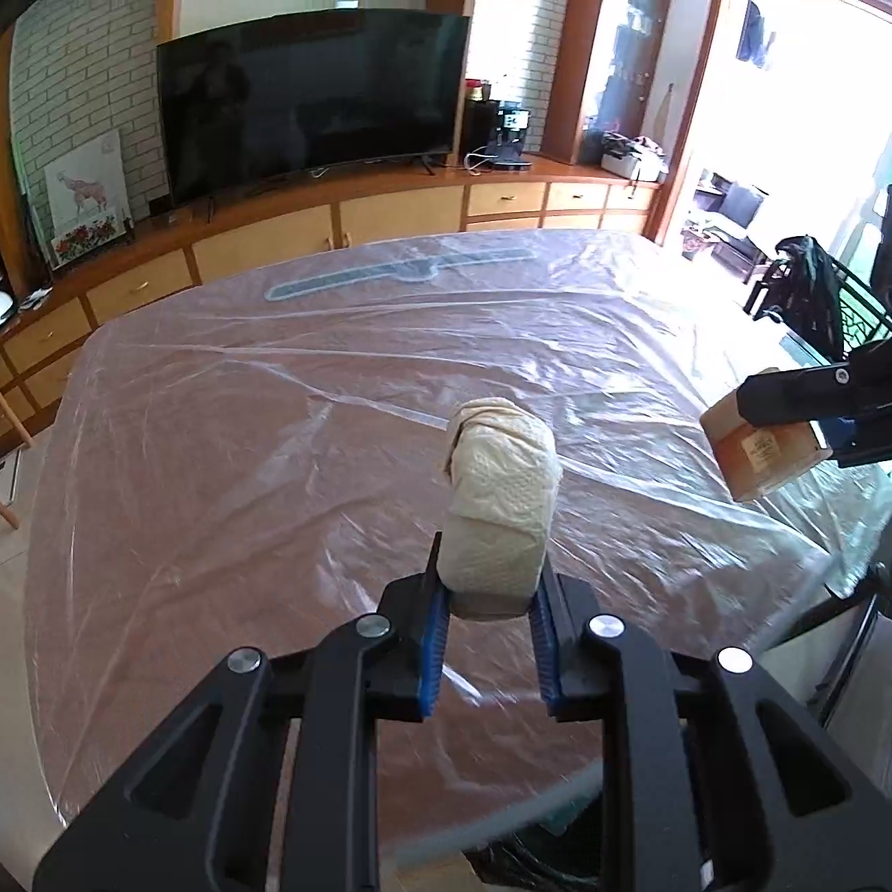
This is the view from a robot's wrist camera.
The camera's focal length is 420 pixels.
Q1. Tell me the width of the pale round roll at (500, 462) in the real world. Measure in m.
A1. around 0.022 m

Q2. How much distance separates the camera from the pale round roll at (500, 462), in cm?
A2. around 9.3 cm

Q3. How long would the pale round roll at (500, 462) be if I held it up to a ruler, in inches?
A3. around 2.1 in

